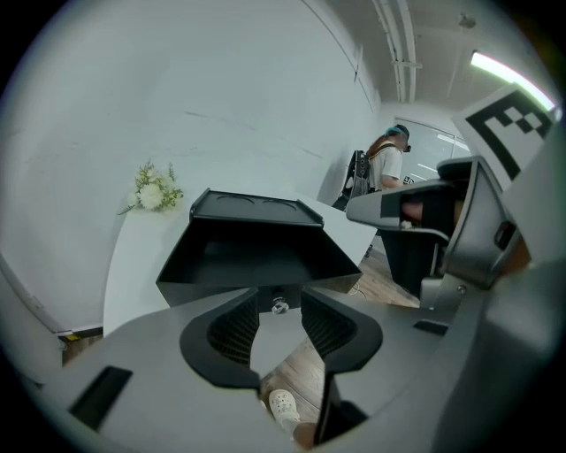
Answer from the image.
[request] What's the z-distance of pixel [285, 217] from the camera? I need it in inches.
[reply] 10.0 inches.
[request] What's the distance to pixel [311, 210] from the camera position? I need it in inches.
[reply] 11.5 inches.
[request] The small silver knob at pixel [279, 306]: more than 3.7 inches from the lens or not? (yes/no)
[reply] Yes.
